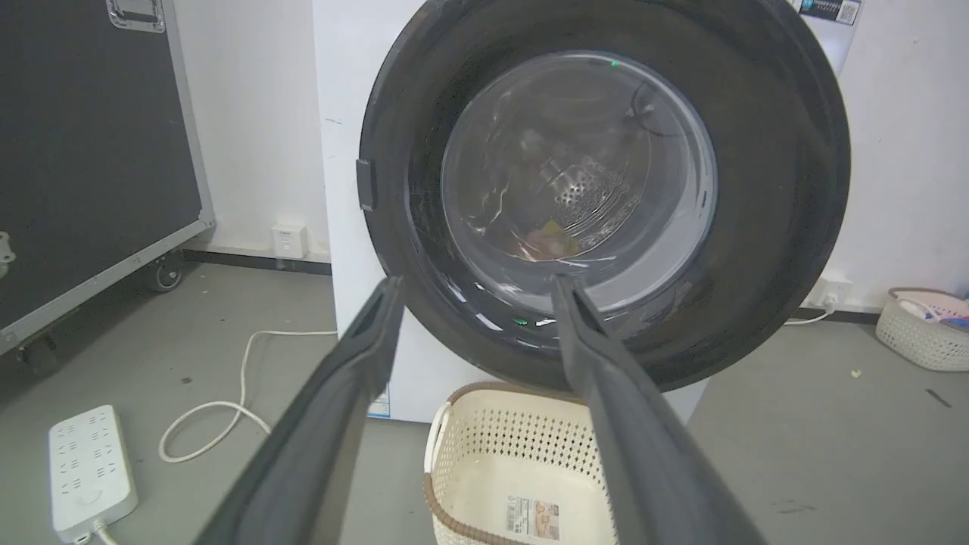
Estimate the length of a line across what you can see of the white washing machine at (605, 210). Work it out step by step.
True size: about 58.0 cm
Endpoints: (327, 210), (843, 210)
Size in the image = 843 - 327 = 516 px
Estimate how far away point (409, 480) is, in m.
0.61
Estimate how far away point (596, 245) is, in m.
0.54
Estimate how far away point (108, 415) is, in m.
0.64
